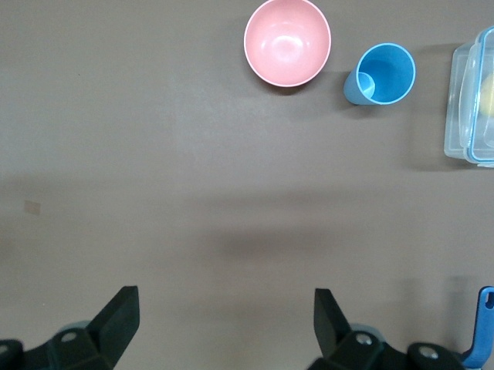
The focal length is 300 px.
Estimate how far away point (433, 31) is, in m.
0.509
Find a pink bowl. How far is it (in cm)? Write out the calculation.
Position in the image: (287, 38)
Edge pixels: (244, 43), (330, 43)
Span in pixels = 330 - 244 = 86 px
Actual span ≈ 13.5 cm
Distance from the camera = focal length · actual span / span in pixels = 300 · 13.5 / 86 = 47.1 cm
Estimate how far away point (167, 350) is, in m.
0.588
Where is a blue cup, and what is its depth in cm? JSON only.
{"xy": [381, 80], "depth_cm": 49.3}
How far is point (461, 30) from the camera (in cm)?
50.8
